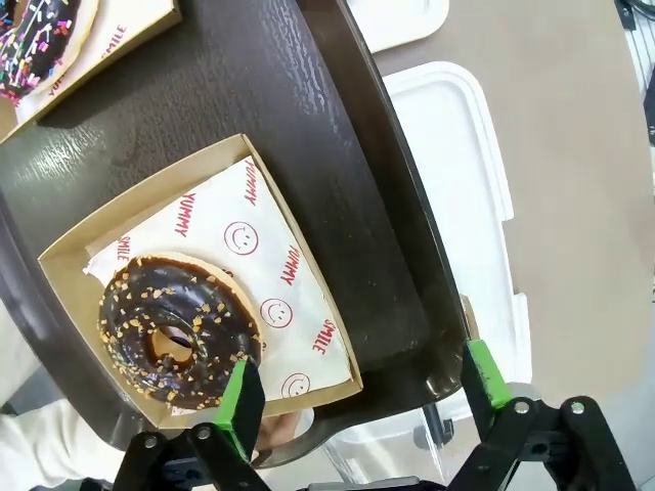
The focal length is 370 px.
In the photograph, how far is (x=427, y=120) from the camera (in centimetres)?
35.4

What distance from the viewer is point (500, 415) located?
89 mm

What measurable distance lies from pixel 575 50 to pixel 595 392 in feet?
1.75

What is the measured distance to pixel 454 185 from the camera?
1.242ft

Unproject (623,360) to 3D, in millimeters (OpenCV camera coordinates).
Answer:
(499, 185, 457)

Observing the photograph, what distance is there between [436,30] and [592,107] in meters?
0.21

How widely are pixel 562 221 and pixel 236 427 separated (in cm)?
43.4

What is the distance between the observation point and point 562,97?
335 millimetres

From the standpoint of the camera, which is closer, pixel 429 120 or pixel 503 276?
pixel 429 120

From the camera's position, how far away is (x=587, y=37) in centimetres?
30.2

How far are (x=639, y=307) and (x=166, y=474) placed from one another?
2.057 ft

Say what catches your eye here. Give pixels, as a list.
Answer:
- chocolate donut (175, 327)
- tray (308, 153)

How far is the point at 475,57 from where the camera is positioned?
332 millimetres

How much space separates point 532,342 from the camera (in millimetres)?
450

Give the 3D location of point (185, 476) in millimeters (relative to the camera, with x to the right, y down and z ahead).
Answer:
(-40, 64, 86)

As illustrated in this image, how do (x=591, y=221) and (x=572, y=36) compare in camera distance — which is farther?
(x=591, y=221)

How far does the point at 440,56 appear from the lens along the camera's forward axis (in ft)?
1.10

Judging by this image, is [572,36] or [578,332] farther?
[578,332]
